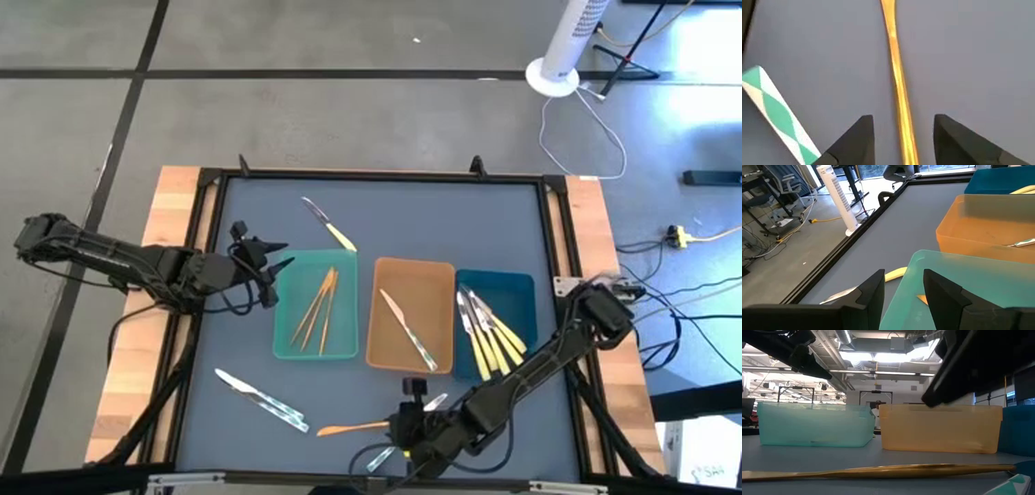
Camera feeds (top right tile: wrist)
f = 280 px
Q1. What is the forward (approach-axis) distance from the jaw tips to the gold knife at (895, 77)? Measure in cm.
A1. 6.2 cm

